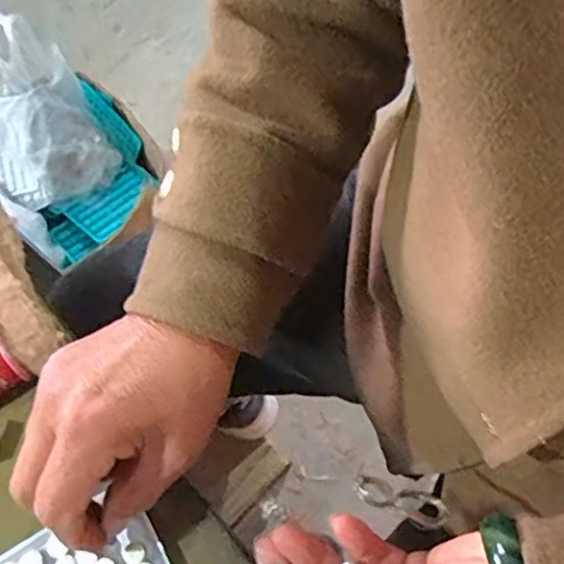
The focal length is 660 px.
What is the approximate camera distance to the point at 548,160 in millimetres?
196

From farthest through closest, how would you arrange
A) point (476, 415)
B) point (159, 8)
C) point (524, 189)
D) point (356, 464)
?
point (159, 8) > point (356, 464) > point (476, 415) > point (524, 189)

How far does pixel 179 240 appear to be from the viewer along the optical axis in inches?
12.38

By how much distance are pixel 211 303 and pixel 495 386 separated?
0.138m

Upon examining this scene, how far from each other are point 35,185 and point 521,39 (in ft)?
2.742

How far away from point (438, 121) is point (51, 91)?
79.8 cm

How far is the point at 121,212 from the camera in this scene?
0.981 meters

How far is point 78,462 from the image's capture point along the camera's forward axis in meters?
0.277

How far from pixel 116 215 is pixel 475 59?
83.5 cm

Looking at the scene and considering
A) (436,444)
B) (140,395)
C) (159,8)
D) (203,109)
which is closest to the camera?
(140,395)

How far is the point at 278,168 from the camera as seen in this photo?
31.4cm

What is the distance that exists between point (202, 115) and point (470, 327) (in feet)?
0.546

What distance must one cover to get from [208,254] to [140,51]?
1.235 meters

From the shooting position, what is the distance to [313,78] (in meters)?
0.331

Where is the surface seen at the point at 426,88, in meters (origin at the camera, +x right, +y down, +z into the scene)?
(0.046, -0.060, 0.215)

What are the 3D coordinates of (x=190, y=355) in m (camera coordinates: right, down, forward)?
(-0.041, 0.034, 0.300)

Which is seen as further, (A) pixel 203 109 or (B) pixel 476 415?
(A) pixel 203 109

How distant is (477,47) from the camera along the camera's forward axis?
19.8 cm

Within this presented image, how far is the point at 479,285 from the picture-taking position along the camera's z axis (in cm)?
21.2

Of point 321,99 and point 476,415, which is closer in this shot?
point 476,415

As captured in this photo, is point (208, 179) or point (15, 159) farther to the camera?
point (15, 159)

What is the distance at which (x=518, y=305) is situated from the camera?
20.6cm

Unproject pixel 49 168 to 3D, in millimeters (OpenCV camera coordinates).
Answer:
(-300, -144, 895)
